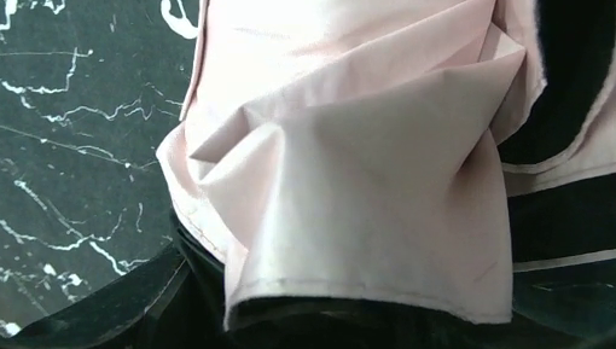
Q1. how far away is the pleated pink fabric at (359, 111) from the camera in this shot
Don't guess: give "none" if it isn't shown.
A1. 8.5 centimeters.

